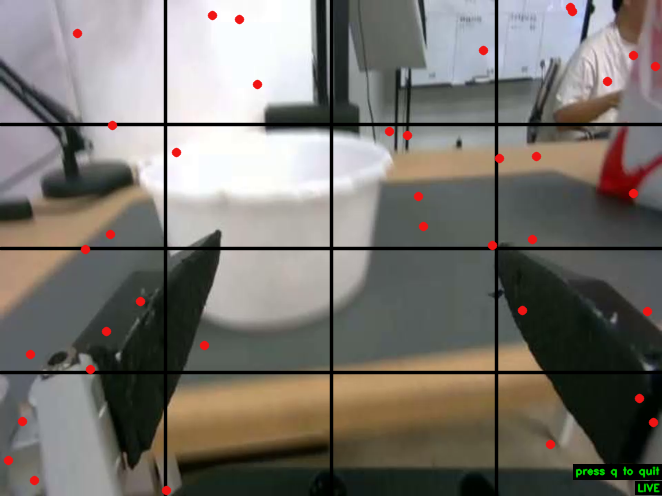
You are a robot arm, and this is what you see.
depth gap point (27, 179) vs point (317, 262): 487mm
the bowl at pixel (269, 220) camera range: 251mm
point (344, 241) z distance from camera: 297mm
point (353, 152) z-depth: 378mm
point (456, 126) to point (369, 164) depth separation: 2788mm
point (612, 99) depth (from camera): 1670mm
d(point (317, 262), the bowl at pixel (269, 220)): 55mm
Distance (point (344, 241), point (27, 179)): 873mm
